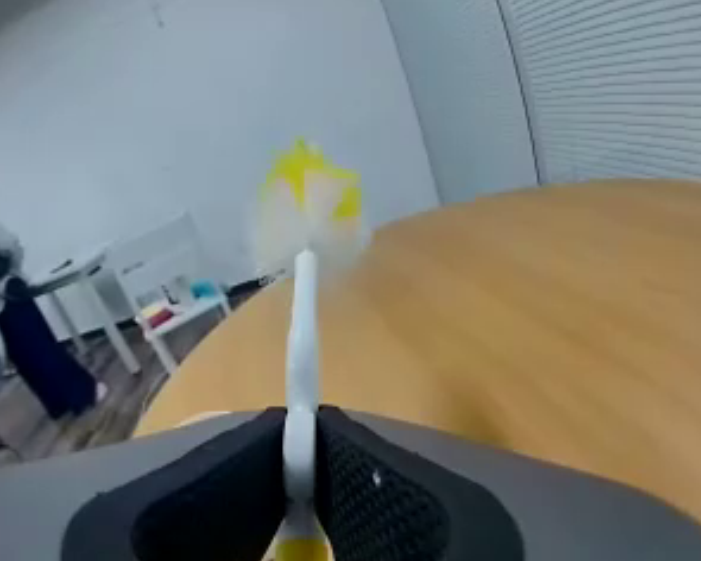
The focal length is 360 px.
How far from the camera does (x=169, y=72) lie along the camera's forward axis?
1905mm

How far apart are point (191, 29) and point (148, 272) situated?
5.557 ft

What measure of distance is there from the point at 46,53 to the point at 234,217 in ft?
6.16

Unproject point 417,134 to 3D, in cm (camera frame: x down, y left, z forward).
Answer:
(-91.5, -43.8, 216.4)

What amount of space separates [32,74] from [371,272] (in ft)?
9.61

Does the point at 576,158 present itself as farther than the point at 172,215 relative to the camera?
No

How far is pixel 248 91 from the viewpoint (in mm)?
2017

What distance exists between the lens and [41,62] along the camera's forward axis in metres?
1.71

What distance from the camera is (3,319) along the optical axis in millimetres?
1325

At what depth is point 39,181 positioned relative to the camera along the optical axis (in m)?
2.02

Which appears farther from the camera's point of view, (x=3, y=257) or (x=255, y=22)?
(x=255, y=22)

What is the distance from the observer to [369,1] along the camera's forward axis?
1.83 meters

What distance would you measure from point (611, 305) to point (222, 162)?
2292mm

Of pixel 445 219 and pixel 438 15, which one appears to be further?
pixel 438 15

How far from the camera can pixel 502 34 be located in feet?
3.08

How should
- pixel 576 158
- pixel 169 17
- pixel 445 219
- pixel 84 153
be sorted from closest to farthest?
pixel 445 219 < pixel 576 158 < pixel 169 17 < pixel 84 153

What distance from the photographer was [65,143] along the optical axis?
1958 mm

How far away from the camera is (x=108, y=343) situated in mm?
2436

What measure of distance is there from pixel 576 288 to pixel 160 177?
2450mm

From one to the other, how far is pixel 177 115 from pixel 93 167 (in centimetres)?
74.0

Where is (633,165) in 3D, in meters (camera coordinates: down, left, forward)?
(-0.246, -0.667, 0.714)

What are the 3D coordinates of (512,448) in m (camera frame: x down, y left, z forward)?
(0.131, -0.127, 0.265)

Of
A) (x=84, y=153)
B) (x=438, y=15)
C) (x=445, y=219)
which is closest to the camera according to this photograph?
(x=445, y=219)
